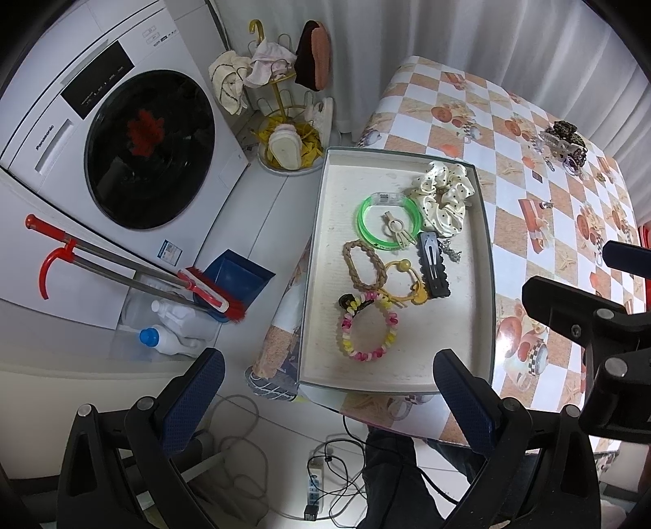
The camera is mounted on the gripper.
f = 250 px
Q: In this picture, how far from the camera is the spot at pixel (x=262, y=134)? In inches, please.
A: 40.1 in.
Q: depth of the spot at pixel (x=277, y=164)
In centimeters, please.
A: 102.9 cm.
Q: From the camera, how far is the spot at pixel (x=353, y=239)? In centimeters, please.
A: 30.2 cm.
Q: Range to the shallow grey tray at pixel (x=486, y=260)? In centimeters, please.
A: 26.0 cm.
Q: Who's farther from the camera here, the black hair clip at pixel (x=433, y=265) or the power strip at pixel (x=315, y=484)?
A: The power strip.
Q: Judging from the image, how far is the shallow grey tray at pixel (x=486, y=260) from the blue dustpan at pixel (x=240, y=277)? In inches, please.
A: 33.1 in.
